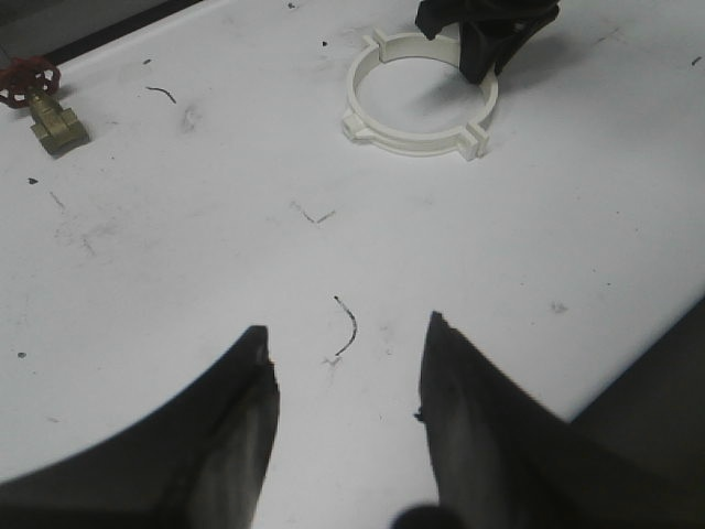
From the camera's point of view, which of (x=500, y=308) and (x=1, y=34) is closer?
(x=500, y=308)

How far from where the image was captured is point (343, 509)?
0.30 meters

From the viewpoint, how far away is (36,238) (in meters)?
0.40

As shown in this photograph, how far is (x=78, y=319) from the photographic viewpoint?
361mm

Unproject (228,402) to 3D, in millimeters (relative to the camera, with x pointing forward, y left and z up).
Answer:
(85, 20, -26)

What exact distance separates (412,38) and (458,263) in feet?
0.72

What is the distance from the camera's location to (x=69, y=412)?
329 millimetres

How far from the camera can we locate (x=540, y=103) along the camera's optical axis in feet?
1.48

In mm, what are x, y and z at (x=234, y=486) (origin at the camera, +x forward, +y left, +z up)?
(85, 19, -38)

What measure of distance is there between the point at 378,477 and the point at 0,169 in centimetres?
36.9

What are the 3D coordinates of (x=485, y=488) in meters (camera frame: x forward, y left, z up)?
(0.083, -0.020, -0.038)

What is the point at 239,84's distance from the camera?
47.3 cm

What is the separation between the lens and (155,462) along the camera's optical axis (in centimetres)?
6.8

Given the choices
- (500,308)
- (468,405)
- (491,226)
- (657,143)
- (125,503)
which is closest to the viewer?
(125,503)

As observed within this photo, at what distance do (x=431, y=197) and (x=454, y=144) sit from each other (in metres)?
0.05

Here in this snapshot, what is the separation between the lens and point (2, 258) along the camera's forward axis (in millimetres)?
387

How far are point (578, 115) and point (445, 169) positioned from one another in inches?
4.89

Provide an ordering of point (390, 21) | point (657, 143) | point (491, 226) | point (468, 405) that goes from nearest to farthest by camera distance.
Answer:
point (468, 405) < point (491, 226) < point (657, 143) < point (390, 21)

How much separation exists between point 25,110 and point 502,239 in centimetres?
40.5

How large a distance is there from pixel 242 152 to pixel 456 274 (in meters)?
0.20

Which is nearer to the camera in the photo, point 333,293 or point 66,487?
point 66,487

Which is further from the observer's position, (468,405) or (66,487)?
(468,405)

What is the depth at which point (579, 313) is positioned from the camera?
0.35 metres
